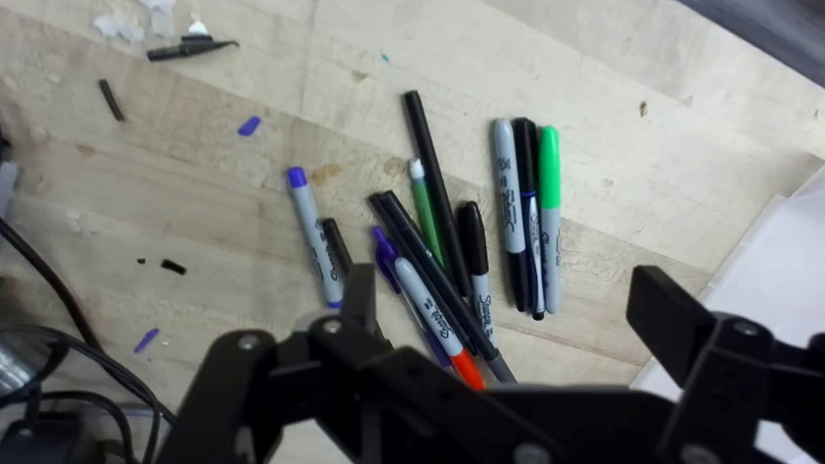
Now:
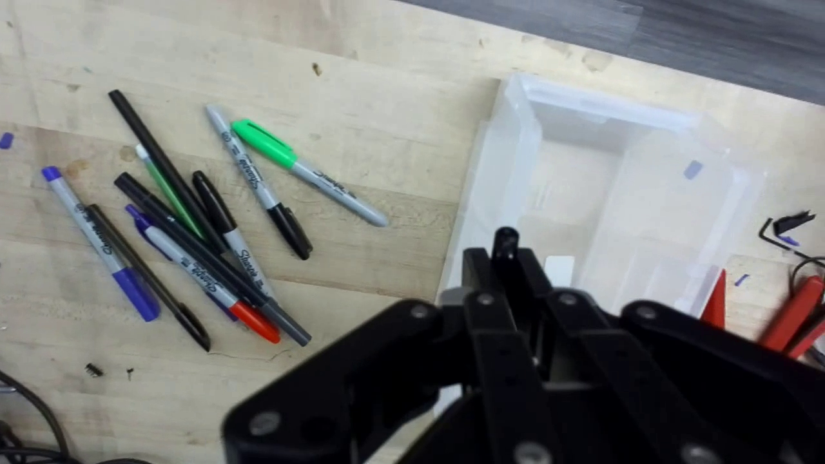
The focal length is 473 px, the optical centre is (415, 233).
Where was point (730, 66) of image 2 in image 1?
hidden
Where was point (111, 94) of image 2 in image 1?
[407, 95]
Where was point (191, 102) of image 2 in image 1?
[491, 120]
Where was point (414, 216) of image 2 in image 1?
hidden
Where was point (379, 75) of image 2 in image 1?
[703, 127]
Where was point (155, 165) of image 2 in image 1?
[427, 187]
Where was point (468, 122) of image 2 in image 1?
[763, 193]
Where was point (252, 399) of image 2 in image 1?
on the gripper
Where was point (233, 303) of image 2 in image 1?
[458, 351]
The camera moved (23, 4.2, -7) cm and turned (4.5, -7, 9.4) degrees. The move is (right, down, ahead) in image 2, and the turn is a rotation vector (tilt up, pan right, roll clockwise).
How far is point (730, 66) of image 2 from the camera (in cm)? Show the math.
In image 1: hidden, so can't triangulate
Estimated depth ~ 133.2 cm
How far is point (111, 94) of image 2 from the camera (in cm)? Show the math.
In image 1: (407, 95)
Lens distortion: small
With the camera's turn undone = (407, 95) rotated by (-4.5, 7, -9.4) degrees = (445, 132)
Disparity in x = 445 - 111 = 334 px
Pixels from centre = 445 - 415 = 30 px
Depth = (focal length * move right - pixels from centre * move ahead) / disparity = (473 * 23 - 30 * (-7)) / 334 = (10879 - (-210)) / 334 = 11089 / 334 = 33.2 cm
